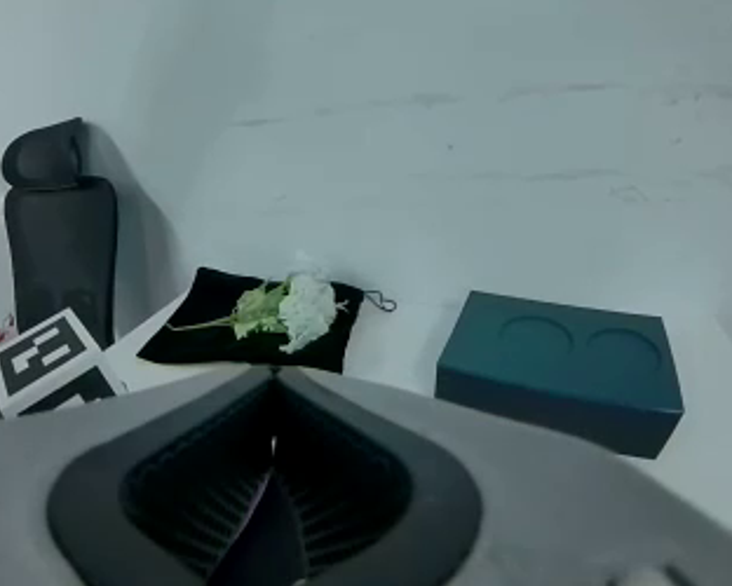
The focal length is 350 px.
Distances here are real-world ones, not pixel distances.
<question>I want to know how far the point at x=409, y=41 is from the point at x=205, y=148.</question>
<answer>0.395 m</answer>
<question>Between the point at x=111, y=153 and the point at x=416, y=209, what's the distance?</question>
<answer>0.686 m</answer>
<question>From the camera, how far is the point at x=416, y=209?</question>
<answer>0.509 m</answer>
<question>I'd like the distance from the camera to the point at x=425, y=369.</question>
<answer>0.477 m</answer>
